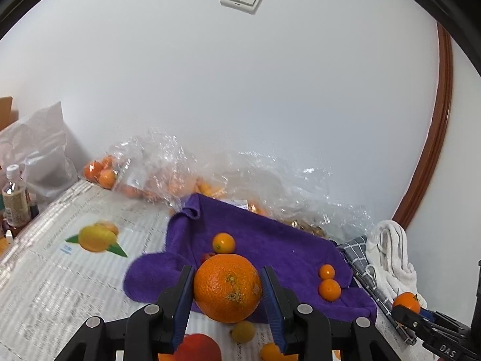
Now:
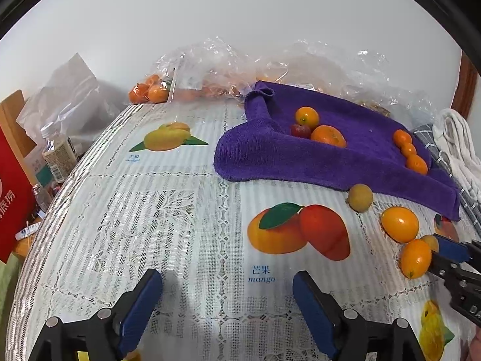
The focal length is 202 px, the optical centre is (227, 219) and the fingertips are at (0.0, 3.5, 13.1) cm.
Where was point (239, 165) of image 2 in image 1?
[141, 290]
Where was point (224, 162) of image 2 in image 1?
[130, 284]
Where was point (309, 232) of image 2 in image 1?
[184, 356]
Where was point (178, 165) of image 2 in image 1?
[97, 271]
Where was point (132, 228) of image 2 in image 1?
[54, 316]
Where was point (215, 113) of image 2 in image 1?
[145, 220]
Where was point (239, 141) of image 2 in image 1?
[144, 270]
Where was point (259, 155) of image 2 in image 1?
[159, 286]
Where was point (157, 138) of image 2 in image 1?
[89, 236]
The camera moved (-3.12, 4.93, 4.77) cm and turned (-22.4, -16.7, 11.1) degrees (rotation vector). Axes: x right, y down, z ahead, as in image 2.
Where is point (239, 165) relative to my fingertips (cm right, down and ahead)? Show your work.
In image 1: (141, 290)
Lens distortion: too large to triangulate
Estimated depth ≈ 16.7 cm
Right of the camera = (x − centre x) × depth ÷ focal length = (239 − 227) × 16.7 ÷ 202 = 1.0 cm
Down from the camera = (y − centre y) × depth ÷ focal length = (165 − 219) × 16.7 ÷ 202 = -4.5 cm
From the fingertips = (right, down, depth) − fingertips = (1.0, -4.5, 16.7) − (0.0, 3.5, 13.1) = (1.0, -8.0, 3.6) cm
Between the fingers? no
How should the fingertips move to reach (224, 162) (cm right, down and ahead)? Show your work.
In image 1: (130, 284)
Lens distortion: too large to triangulate
Estimated depth ≈ 16.7 cm
Right of the camera ≈ -0.3 cm
Down from the camera ≈ -4.9 cm
From the fingertips = (right, down, depth) − fingertips = (-0.3, -4.9, 16.7) − (0.0, 3.5, 13.1) = (-0.3, -8.4, 3.6) cm
Between the fingers? no
